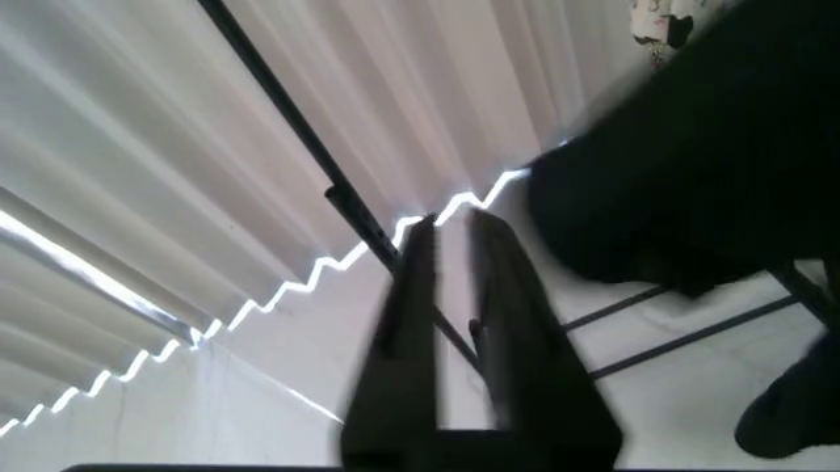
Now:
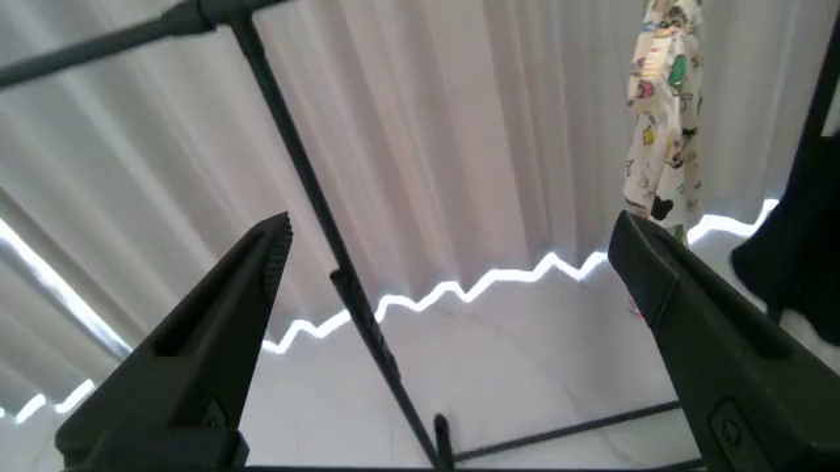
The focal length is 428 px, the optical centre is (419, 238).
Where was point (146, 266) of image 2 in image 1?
[158, 233]
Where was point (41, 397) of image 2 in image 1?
[106, 372]
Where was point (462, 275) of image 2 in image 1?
[475, 184]
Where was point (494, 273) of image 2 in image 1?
[507, 174]
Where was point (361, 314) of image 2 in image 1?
[367, 228]
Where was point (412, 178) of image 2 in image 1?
[403, 88]
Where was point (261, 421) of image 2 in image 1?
[305, 357]
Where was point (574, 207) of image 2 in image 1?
[581, 87]
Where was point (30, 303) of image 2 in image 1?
[63, 288]
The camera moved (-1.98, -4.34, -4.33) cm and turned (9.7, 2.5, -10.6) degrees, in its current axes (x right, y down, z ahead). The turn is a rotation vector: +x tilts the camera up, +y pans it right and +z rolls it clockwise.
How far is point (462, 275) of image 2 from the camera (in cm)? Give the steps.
Same point in image 1: (475, 184)
Lens distortion: small
With the camera's turn undone = (475, 184) rotated by (-9.7, -2.5, 10.6) degrees = (458, 266)
Disparity in y = 266 - 275 = -9 px, too small to triangulate
Depth by eye ≈ 155.1 cm
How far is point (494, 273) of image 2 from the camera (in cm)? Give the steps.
Same point in image 1: (507, 174)
Lens distortion: small
With the camera's turn undone = (507, 174) rotated by (-9.7, -2.5, 10.6) degrees = (491, 262)
Disparity in y = 262 - 273 = -11 px
Pixels from centre = 262 - 238 = 24 px
Depth = (focal length * move down - pixels from centre * move ahead) / disparity = (428 * (-4.34) - 24 * (-4.33)) / (-11) = (-1857.52 - (-103.92)) / (-11) = -1753.6 / (-11) = 159.4 cm
